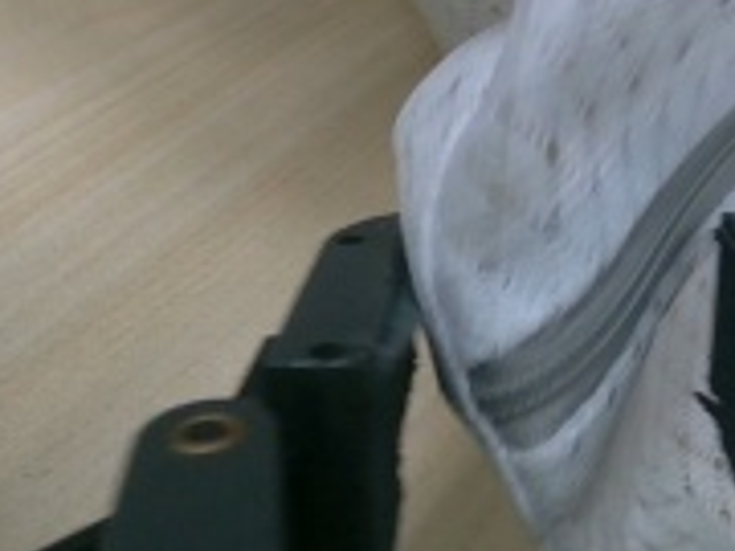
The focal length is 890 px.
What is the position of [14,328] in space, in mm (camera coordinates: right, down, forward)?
(-56, 8, 153)

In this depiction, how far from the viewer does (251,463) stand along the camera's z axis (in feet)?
0.22

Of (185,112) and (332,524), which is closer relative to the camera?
(332,524)

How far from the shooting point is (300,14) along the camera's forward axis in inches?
7.38

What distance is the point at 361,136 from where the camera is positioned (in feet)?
0.56

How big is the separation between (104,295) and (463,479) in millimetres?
67

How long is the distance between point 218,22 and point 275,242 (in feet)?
0.18

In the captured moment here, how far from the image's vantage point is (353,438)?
7.4 centimetres

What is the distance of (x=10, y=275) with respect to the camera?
15.8 centimetres

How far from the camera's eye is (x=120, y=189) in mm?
166

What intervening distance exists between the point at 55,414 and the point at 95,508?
17 mm

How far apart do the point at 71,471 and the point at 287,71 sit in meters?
0.09

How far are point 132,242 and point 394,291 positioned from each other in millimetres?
86

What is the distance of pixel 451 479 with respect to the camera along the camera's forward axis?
14.0 cm

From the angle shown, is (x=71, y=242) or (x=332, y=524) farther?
(x=71, y=242)

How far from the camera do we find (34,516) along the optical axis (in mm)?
139

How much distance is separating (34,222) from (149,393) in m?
0.04

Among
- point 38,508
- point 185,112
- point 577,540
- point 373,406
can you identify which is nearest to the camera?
point 373,406

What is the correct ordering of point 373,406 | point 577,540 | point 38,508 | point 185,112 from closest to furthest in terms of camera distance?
point 373,406 → point 577,540 → point 38,508 → point 185,112

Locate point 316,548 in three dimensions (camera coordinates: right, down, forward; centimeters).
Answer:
(-0.4, 2.3, 7.6)

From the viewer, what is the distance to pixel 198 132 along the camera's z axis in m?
0.17

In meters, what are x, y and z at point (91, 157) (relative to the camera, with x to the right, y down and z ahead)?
(-0.049, -0.022, 0.170)

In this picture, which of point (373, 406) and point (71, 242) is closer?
point (373, 406)
